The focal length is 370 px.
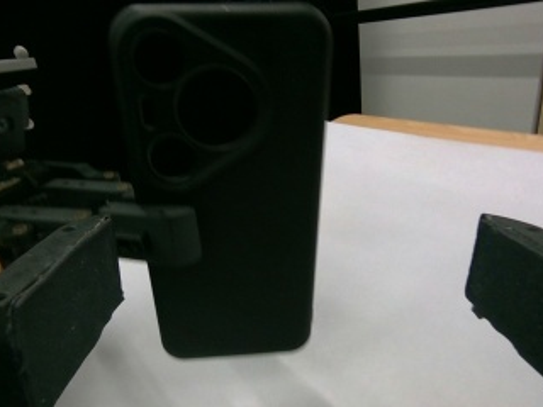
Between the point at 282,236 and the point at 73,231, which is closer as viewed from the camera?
the point at 73,231

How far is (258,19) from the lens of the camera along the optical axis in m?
0.12

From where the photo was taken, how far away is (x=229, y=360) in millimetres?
238

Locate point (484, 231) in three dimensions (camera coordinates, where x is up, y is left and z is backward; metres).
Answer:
(-0.006, -0.046, -0.081)

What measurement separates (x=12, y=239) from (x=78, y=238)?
94 millimetres

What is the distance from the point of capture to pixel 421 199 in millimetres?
361

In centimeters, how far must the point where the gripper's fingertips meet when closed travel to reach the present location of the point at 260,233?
3.9

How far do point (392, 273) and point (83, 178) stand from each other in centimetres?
22.0

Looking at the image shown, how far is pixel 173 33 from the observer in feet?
0.38

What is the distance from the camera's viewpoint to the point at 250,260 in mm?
155

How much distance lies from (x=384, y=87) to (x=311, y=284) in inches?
66.67

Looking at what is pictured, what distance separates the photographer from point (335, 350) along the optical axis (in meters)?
0.23

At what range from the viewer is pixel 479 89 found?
1.38 meters

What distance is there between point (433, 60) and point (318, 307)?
4.881ft

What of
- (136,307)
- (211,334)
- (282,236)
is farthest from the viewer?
(136,307)

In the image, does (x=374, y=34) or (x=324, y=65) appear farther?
(x=374, y=34)

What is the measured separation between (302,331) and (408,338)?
0.09 metres

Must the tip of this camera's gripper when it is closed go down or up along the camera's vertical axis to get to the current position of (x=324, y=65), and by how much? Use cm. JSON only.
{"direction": "up", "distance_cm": 5.4}

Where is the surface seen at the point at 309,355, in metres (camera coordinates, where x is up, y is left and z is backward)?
(-0.095, -0.024, -0.231)

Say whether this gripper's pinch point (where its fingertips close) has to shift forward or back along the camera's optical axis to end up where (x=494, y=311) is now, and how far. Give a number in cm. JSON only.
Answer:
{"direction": "back", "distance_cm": 3.4}

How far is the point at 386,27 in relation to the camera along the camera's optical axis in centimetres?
155.7

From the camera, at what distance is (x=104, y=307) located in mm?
78

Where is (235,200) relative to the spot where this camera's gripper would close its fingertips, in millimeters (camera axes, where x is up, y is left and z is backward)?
(7, 19, -32)

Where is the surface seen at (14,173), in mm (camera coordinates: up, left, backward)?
(15, 127, -176)

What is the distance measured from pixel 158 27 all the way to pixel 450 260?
0.845 feet

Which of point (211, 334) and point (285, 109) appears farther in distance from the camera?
point (211, 334)

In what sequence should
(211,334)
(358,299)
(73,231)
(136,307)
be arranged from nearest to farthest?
1. (73,231)
2. (211,334)
3. (358,299)
4. (136,307)
